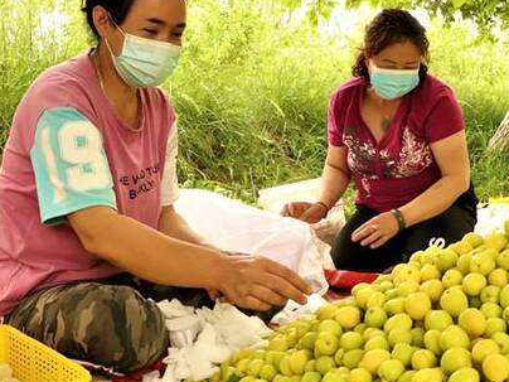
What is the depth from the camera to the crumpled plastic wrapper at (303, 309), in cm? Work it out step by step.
Edges: (270, 323), (328, 301)
True size parallel to the image plane ≈ 21.4 cm
Size in the image = √((328 - 270)² + (323 - 301)²) = 62 px
Focal length ≈ 720 px
Depth = focal length × true size / size in the image = 720 × 21.4 / 62 = 248.5 cm
